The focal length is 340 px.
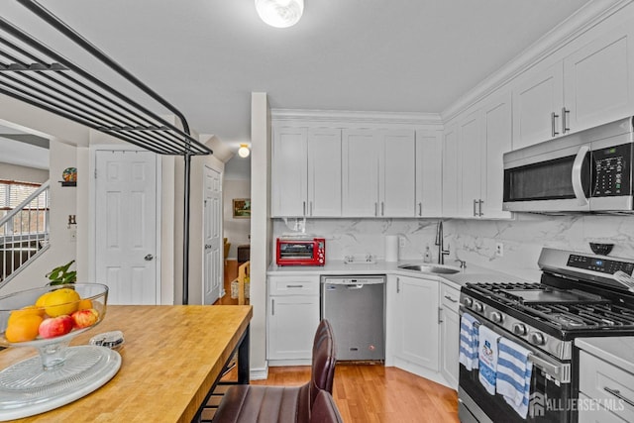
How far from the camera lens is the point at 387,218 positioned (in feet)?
12.1

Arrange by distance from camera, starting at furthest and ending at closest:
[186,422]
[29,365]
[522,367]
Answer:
[522,367], [29,365], [186,422]

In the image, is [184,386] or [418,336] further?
[418,336]

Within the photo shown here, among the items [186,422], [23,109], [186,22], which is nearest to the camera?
[186,422]

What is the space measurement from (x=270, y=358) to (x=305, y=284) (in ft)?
2.34

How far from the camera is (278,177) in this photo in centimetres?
343

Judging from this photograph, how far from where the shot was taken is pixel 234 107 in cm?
349

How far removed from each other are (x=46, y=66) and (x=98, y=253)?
353 centimetres

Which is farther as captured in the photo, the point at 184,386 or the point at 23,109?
the point at 23,109

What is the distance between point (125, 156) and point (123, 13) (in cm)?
230

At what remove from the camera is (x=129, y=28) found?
197 centimetres

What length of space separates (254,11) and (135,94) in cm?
181

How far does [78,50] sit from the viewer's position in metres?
2.23

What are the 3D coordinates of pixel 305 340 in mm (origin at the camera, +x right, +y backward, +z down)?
(-102, -3068, 1149)

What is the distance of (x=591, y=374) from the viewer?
1.32 m

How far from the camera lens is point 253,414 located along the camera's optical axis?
138 cm

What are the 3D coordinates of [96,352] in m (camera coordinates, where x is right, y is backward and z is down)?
(-0.77, -1.20, 0.49)

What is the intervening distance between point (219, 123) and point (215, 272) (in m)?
2.57

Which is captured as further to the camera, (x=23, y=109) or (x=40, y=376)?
(x=23, y=109)

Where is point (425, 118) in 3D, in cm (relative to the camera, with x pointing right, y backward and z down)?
(111, -353, -96)

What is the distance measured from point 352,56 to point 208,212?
3607 mm

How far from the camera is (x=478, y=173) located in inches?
111

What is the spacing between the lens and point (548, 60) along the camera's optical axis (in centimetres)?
207
